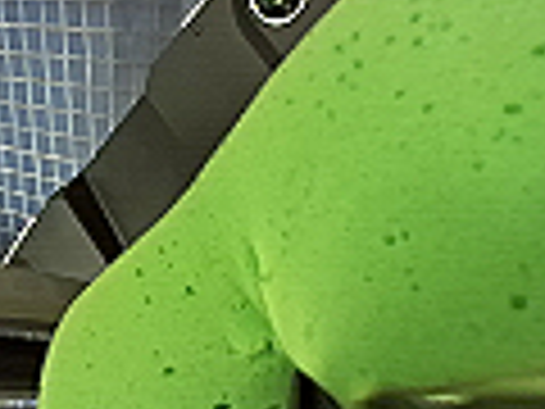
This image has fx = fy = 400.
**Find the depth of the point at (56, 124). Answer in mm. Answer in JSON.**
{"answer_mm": 819}

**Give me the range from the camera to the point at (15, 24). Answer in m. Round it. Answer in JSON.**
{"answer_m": 0.78}

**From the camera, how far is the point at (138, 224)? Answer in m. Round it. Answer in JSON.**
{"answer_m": 0.47}

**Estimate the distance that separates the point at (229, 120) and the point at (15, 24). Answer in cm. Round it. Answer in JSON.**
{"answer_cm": 67}

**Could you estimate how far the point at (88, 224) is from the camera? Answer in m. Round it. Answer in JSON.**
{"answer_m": 0.51}

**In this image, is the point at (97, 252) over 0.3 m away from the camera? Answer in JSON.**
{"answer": true}

